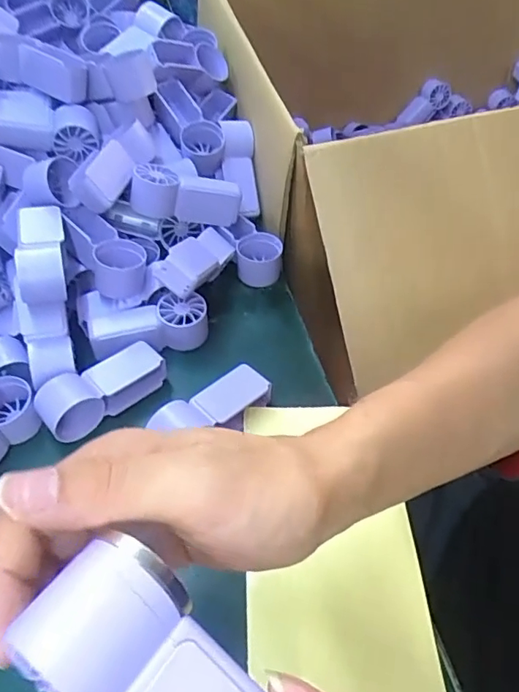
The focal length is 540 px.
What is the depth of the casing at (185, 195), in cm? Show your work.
Edge pixels: (130, 188), (240, 206)
Real span ≈ 9.3 cm
Span in the image = √((240 - 130)² + (206 - 188)²) = 111 px
Depth = focal length · real span / span in the image = 540 · 9.3 / 111 = 45.2 cm
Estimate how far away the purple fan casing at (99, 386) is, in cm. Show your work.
Edge pixels: (46, 426), (157, 351)
Real span ≈ 9.7 cm
Span in the image = √((157 - 46)² + (426 - 351)²) = 134 px
Depth = focal length · real span / span in the image = 540 · 9.7 / 134 = 39.1 cm
